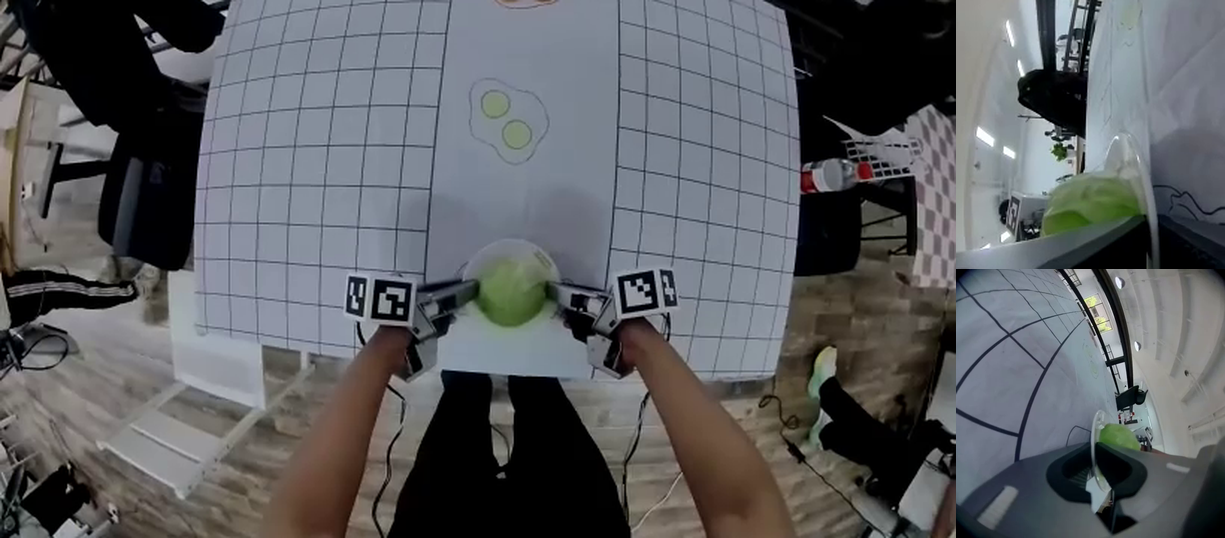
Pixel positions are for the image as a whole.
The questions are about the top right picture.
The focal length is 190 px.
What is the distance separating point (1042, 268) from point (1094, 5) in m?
0.953

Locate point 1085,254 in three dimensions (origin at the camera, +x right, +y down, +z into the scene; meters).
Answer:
(-0.004, 0.046, 0.071)

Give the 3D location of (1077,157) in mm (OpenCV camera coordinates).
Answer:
(-139, 244, 2120)

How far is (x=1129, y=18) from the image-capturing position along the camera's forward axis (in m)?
0.235

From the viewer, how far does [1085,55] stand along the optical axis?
1.145 meters

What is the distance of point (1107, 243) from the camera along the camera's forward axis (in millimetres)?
77

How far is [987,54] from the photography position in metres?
3.099

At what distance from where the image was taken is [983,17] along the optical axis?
3145 millimetres

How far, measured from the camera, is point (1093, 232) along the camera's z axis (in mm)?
88

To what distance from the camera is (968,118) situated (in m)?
2.828

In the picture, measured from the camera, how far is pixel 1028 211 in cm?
26.5
